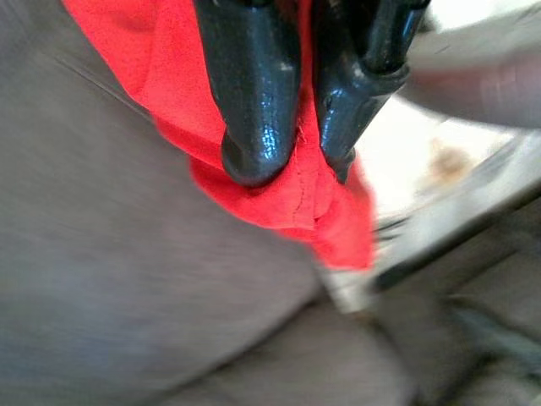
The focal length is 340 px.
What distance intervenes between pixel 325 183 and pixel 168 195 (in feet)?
1.071

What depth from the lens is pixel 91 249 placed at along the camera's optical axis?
0.357m

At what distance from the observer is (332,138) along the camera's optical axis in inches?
2.59

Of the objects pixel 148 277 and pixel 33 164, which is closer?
pixel 33 164

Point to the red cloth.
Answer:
[330,220]

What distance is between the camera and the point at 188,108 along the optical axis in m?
0.102

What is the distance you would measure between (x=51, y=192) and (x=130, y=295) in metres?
0.156

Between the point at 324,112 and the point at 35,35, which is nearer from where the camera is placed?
the point at 324,112

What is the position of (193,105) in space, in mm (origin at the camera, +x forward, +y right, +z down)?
(102, -24, -29)

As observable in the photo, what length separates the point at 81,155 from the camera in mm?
318

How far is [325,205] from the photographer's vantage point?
0.079 m

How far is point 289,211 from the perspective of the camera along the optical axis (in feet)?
0.255

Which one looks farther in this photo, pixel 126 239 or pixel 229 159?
pixel 126 239

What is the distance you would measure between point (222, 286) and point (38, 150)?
27.0 centimetres

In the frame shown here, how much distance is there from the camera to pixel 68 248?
1.137 ft

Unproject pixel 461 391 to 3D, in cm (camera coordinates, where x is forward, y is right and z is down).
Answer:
(92.5, 52.4, 53.2)

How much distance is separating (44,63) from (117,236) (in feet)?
0.582

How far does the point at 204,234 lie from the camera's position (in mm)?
414
